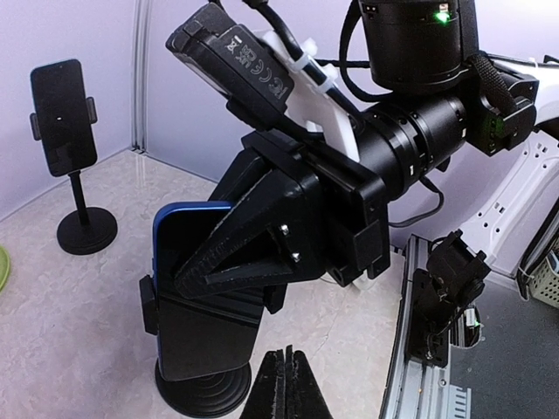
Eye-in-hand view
Measured from the camera, the spot at pixel x=304, y=114 is fifteen centimetres away.
Measured from the camera, the closer of the spot at pixel x=461, y=374 and the spot at pixel x=307, y=75 is the spot at pixel x=307, y=75.
The depth of the spot at pixel x=84, y=189 is fifty-five centimetres.
The spot at pixel x=455, y=384 is at a depth of thirty-four centimetres.
